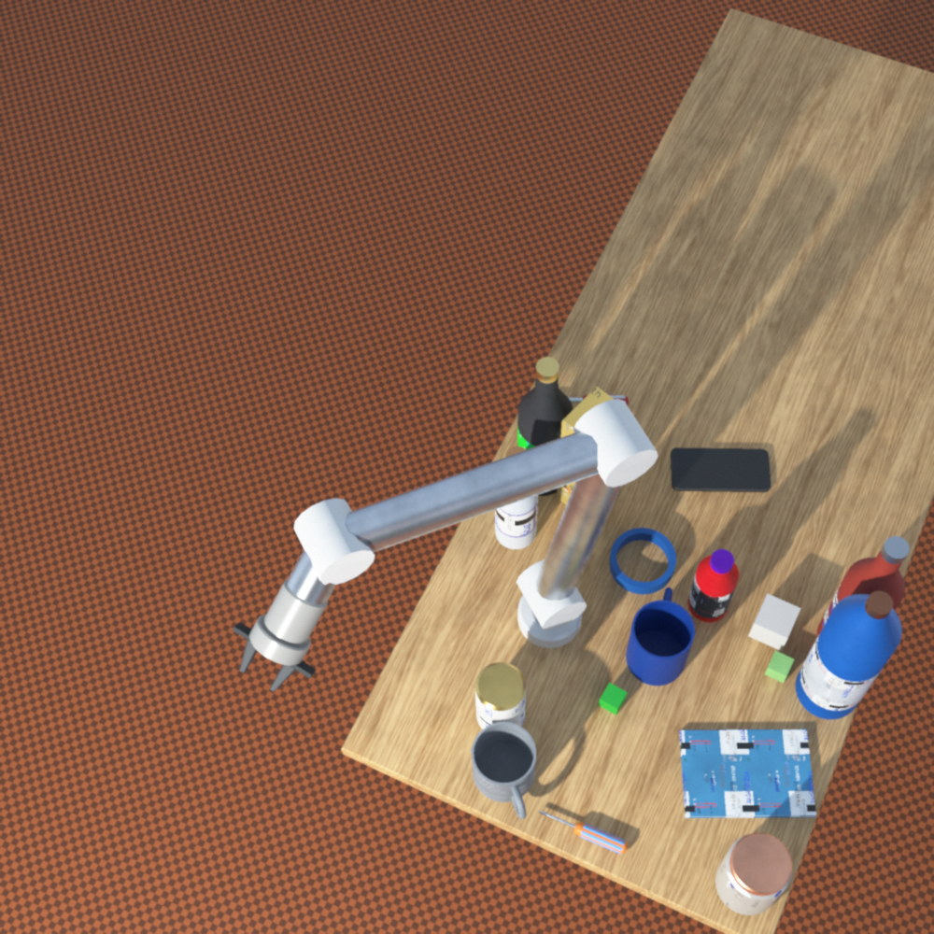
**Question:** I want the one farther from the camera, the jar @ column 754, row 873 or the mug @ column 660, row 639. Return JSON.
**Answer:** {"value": "mug"}

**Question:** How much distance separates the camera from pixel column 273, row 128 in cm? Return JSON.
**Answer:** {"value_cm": 363}

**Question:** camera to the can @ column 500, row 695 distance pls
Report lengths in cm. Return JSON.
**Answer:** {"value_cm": 184}

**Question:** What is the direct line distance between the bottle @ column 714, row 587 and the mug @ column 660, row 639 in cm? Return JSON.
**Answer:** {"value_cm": 13}

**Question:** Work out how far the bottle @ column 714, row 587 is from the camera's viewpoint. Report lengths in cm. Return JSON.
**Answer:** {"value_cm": 191}

